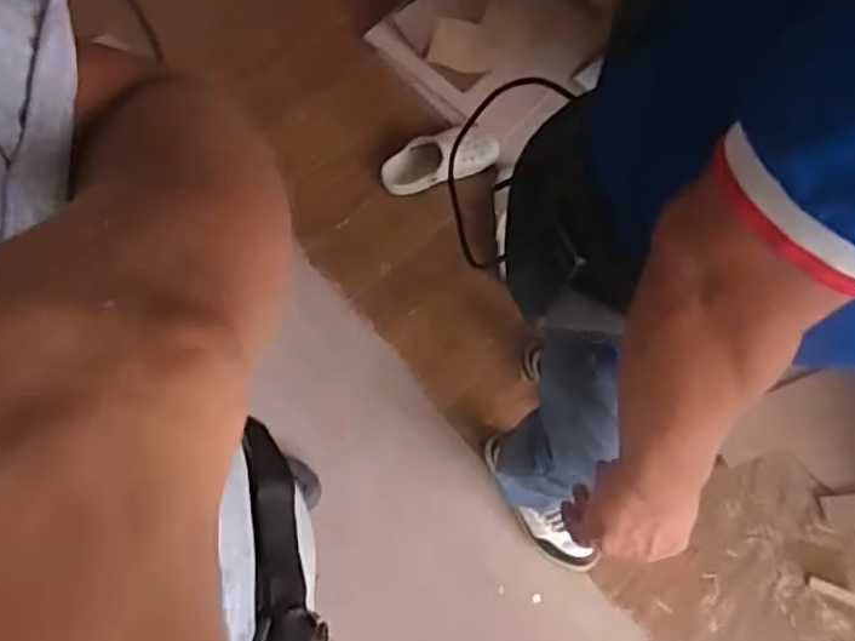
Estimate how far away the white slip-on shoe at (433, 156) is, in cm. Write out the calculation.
Edges: (380, 178), (497, 140)
Actual span parallel to the image plane: about 26.8 cm
Span in pixels = sqrt((497 - 380)^2 + (178 - 140)^2) = 123 px
Focal length: about 720 px
Depth = focal length * actual span / span in pixels = 720 * 26.8 / 123 = 156.9 cm
